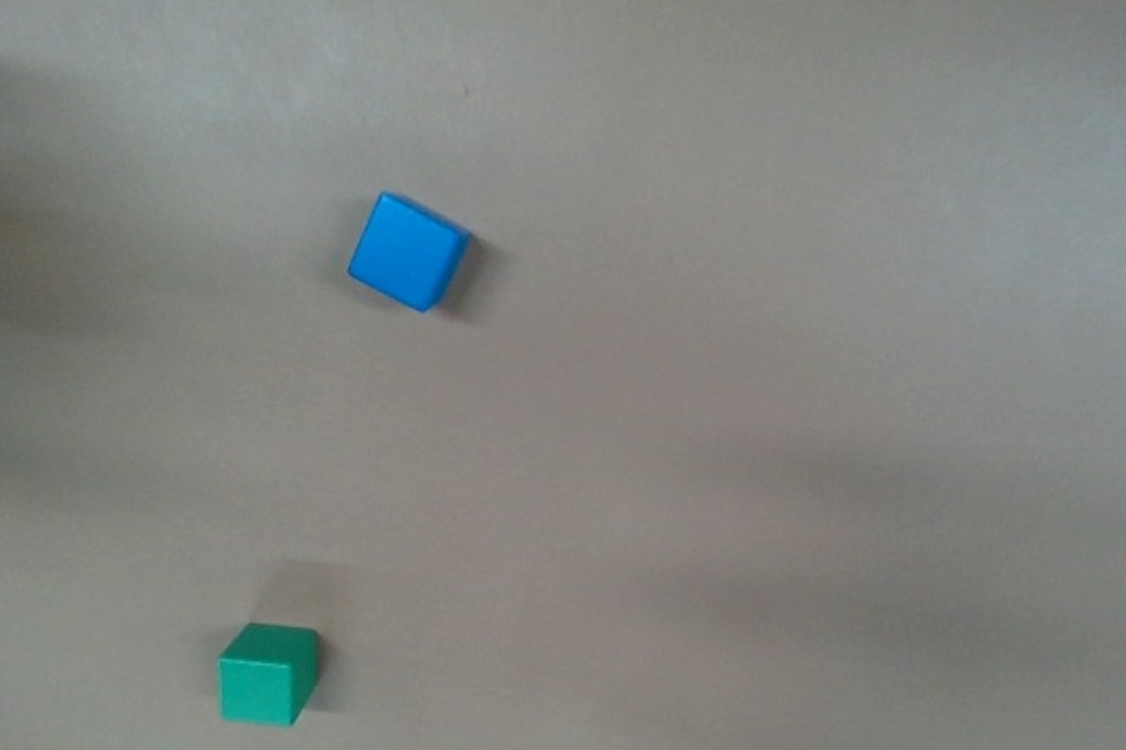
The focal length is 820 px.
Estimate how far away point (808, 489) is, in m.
0.555
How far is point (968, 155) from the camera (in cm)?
49.0
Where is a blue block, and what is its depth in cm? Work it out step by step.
Position in the image: (410, 250)
Opposite edges: (364, 231), (453, 275)
Apparent span = sqrt((453 - 364)^2 + (275 - 231)^2) = 99 px
Physical span ≈ 5.4 cm
Distance = focal length * physical span / apparent span = 820 * 5.4 / 99 = 44.7 cm
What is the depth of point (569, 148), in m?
0.488
